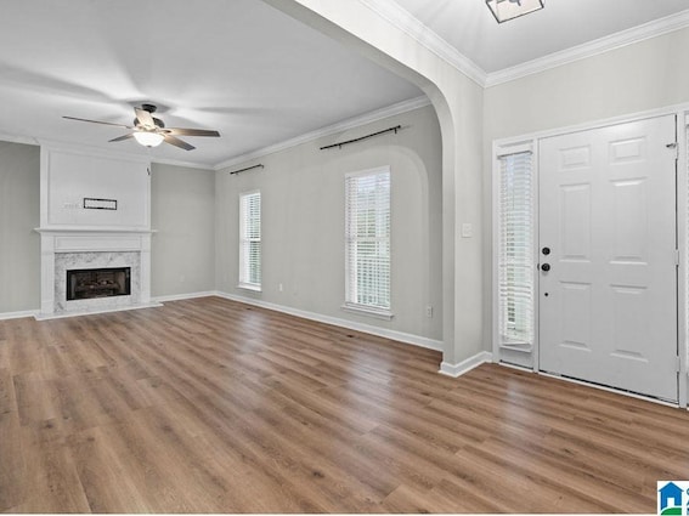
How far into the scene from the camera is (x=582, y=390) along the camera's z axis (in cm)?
298

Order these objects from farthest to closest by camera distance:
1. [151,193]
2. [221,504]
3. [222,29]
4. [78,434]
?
[151,193] → [222,29] → [78,434] → [221,504]

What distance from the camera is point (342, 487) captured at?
187 centimetres

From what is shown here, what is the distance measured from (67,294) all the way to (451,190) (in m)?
6.71

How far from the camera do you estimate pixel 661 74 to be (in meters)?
2.72

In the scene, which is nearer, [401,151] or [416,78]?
[416,78]

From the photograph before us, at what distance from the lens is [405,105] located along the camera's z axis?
434 centimetres

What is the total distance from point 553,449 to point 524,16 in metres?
2.98

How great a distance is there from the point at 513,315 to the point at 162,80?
4.32m

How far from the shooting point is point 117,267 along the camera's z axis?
711 cm

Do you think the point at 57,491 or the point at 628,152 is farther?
the point at 628,152

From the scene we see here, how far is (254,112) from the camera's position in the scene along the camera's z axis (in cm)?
488

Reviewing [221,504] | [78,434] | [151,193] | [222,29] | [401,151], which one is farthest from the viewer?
[151,193]

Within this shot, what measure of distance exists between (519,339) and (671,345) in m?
1.15

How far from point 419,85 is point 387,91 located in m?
0.97

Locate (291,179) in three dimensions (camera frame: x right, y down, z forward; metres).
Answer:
(-0.87, -1.31, 6.16)

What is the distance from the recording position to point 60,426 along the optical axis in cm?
258

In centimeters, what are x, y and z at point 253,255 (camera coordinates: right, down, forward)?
(-176, -5, 730)

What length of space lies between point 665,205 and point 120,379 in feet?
15.5

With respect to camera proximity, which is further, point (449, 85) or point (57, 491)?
point (449, 85)

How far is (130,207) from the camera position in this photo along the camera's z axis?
280 inches

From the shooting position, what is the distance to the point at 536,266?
3.39 meters

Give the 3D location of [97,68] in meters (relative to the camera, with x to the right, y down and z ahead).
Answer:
(-2.36, -1.82, 3.65)
